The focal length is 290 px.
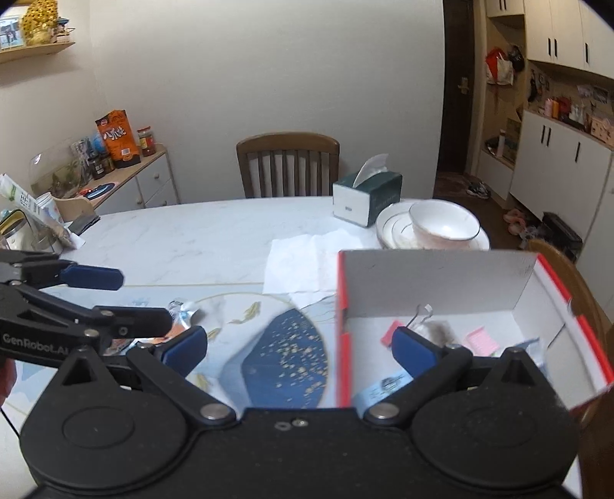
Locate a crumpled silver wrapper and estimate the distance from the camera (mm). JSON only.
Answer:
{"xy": [184, 311], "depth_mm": 370}

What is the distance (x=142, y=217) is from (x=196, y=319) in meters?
0.43

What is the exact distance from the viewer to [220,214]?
0.62 metres

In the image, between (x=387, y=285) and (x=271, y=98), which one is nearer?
(x=387, y=285)

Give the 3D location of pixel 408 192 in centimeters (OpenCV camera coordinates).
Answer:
(52.9, -34.3, 131.3)

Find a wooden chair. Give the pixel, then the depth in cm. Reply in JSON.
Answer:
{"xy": [288, 163], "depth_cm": 123.0}

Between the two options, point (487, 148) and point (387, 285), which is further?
point (487, 148)

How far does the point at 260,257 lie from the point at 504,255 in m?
0.38

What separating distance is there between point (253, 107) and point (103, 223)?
77.6cm

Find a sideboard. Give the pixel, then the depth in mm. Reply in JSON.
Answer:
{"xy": [131, 180], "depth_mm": 907}

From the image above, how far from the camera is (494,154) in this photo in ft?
7.16

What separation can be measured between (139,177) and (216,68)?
1.832 ft

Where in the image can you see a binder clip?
[420, 313]

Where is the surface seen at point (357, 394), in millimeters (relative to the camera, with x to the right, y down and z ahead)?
(57, 135, 265)

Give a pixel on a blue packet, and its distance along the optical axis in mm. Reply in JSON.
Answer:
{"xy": [384, 384], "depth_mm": 253}

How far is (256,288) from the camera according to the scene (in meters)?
0.42

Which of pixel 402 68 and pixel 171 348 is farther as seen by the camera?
pixel 402 68

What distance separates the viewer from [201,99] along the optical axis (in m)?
1.04

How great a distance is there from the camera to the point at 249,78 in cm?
99.9

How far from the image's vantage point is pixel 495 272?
0.31 metres

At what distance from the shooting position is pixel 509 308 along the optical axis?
1.111 ft

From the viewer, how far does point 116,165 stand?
1.01 m
